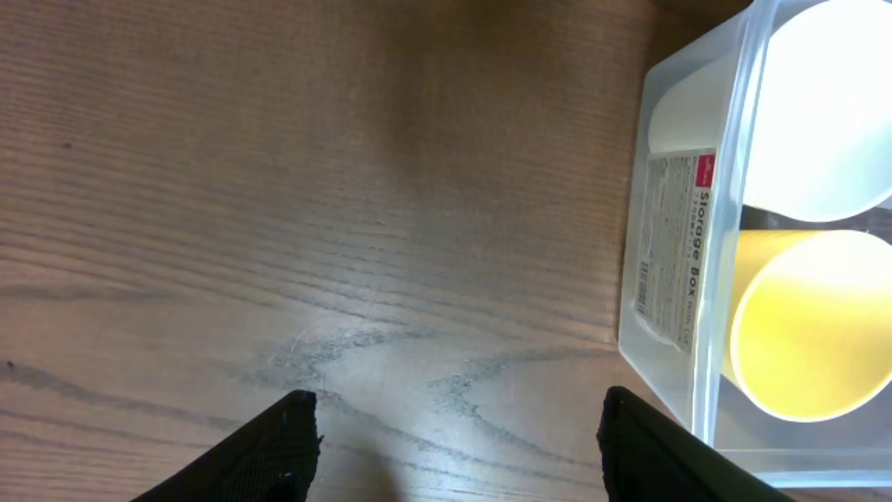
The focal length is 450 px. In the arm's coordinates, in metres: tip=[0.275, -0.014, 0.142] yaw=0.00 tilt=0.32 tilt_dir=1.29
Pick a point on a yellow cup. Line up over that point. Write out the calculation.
Yellow cup: pixel (810, 333)
Going straight down, the gripper lands at: (422, 271)
Gap right in the picture ≈ 0.172 m
Gap up in the picture ≈ -0.017 m
Picture right, in the arm's axes = (cos(yaw), sin(yaw)) = (cos(0.00), sin(0.00)) = (1.000, 0.000)
Picture up, in the arm's axes = (-sin(yaw), cos(yaw)) = (0.000, 1.000)
Move = gap right × picture right + gap up × picture up = 0.172 × (1.000, 0.000) + (-0.017) × (0.000, 1.000) = (0.172, -0.017) m
New position = tip + move = (0.275, -0.014) + (0.172, -0.017) = (0.447, -0.031) m
Length of the move = √(0.172² + (-0.017)²) = 0.173 m
Lined up already (within 0.02 m)? 0.173 ≥ 0.02, so no
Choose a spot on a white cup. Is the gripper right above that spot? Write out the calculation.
White cup: pixel (818, 173)
Going straight down, the gripper lands at: (422, 271)
Gap right in the picture ≈ 0.150 m
Gap up in the picture ≈ 0.054 m
Picture right, in the arm's axes = (cos(yaw), sin(yaw)) = (cos(0.00), sin(0.00)) = (1.000, 0.000)
Picture up, in the arm's axes = (-sin(yaw), cos(yaw)) = (0.000, 1.000)
Move = gap right × picture right + gap up × picture up = 0.150 × (1.000, 0.000) + 0.054 × (0.000, 1.000) = (0.150, 0.054) m
New position = tip + move = (0.275, -0.014) + (0.150, 0.054) = (0.425, 0.040) m
Length of the move = √(0.150² + 0.054²) = 0.159 m
Lined up (within 0.02 m)? 0.159 ≥ 0.02, so no
